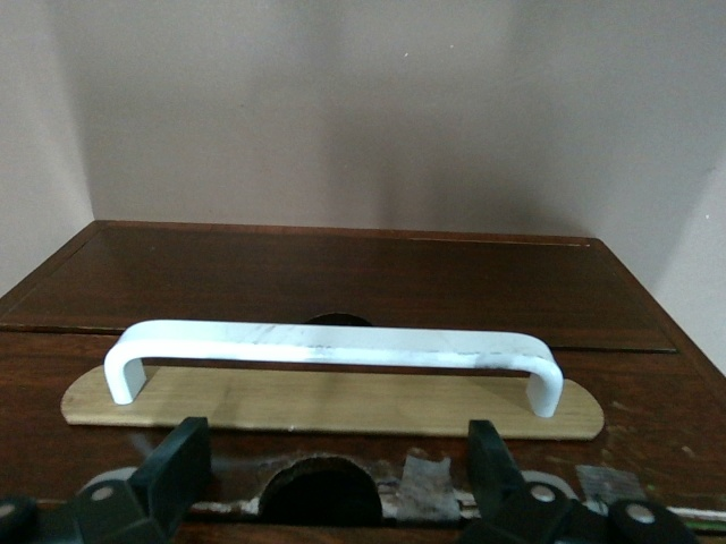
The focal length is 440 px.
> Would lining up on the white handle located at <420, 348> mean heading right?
Yes
